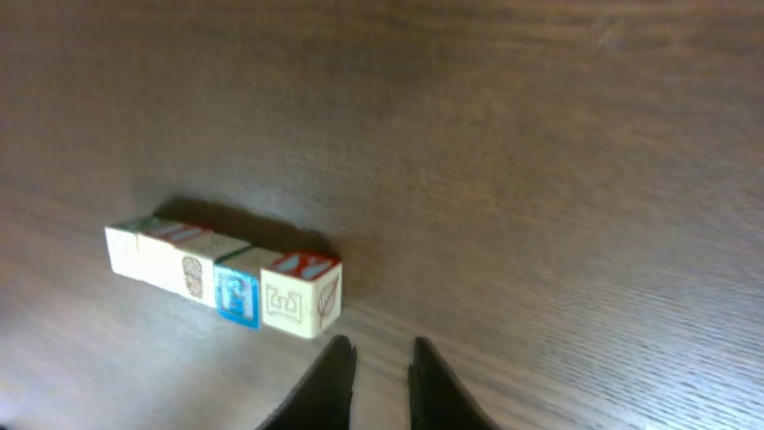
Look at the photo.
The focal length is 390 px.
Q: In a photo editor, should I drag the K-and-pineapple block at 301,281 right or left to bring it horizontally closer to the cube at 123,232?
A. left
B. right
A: A
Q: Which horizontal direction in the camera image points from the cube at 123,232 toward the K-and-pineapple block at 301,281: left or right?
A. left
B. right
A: B
